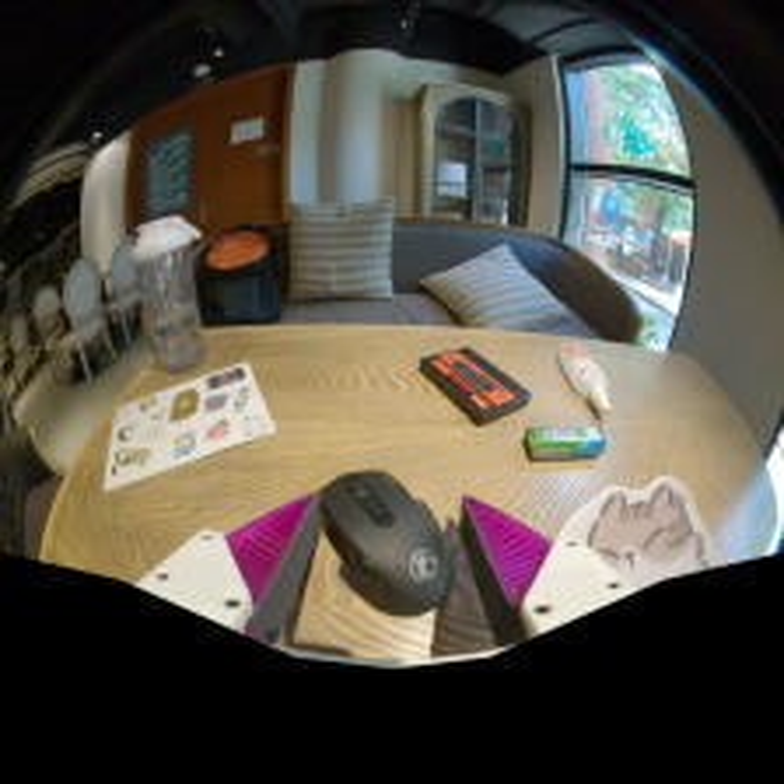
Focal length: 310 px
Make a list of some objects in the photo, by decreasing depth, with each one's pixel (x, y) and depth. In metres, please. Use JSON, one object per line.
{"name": "gray sofa", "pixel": [421, 246], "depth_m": 1.169}
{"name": "striped pillow", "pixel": [337, 250], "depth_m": 1.100}
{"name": "striped pillow", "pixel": [484, 292], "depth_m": 1.045}
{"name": "black bag", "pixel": [236, 271], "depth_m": 0.914}
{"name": "white glue bottle", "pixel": [582, 372], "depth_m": 0.352}
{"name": "black red cassette tape", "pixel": [481, 390], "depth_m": 0.325}
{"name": "sticker sheet", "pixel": [218, 411], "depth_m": 0.308}
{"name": "clear plastic water bottle", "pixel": [162, 257], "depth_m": 0.265}
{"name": "green battery pack", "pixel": [540, 442], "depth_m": 0.257}
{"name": "cat-shaped coaster", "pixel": [505, 554], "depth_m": 0.098}
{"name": "cat-shaped coaster", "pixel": [246, 579], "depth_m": 0.077}

